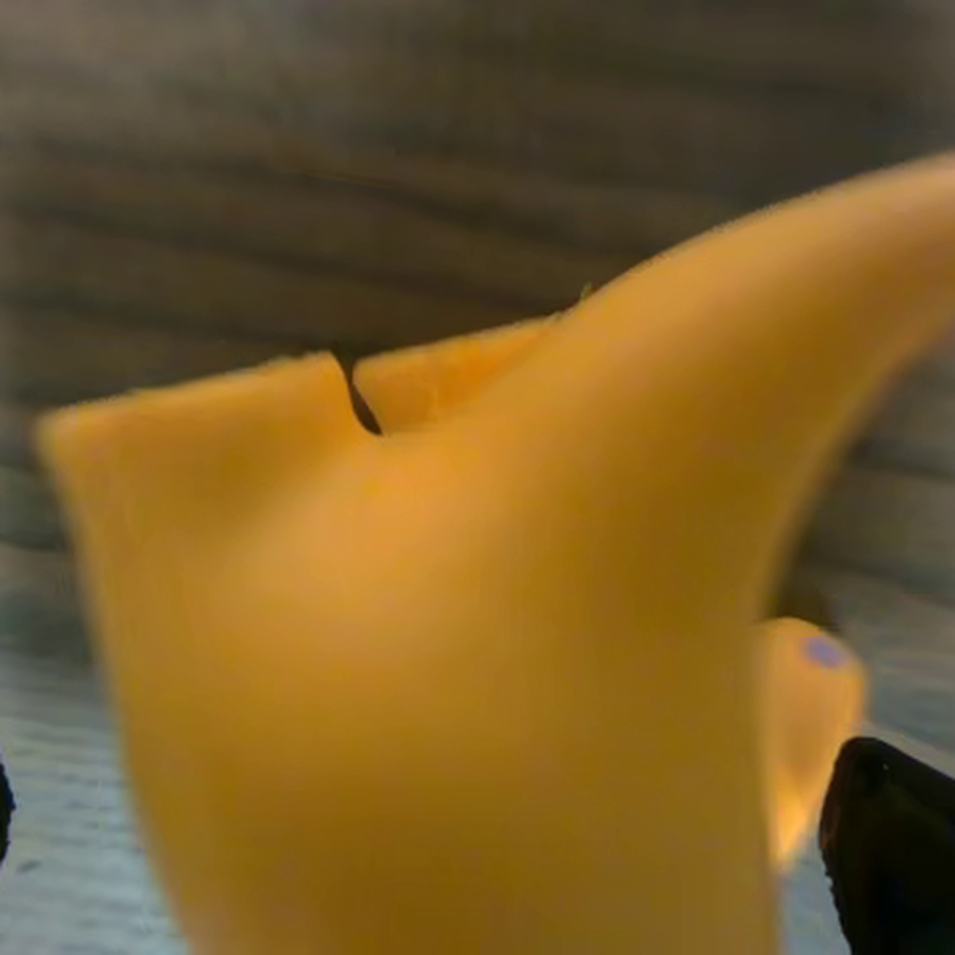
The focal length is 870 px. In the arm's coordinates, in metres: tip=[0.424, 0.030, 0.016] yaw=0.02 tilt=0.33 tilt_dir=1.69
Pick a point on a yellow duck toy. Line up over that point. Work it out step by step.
Yellow duck toy: at (481, 717)
Going straight down, the gripper lands at: (398, 719)
Error right in the picture ≈ 0.011 m
Error up in the picture ≈ 0.000 m
Picture right, in the arm's axes = (cos(yaw), sin(yaw)) = (cos(0.02), sin(0.02)) = (1.000, 0.020)
Picture up, in the arm's axes = (-sin(yaw), cos(yaw)) = (-0.020, 1.000)
Move = error right × picture right + error up × picture up = 0.011 × (1.000, 0.020) + 0.000 × (-0.020, 1.000) = (0.011, 0.000) m
New position = tip + move = (0.424, 0.030) + (0.011, 0.000) = (0.435, 0.030) m
Length of the move = √(0.011² + 0.000²) = 0.011 m
Lined up already (within 0.02 m)? 0.011 < 0.02, so yes
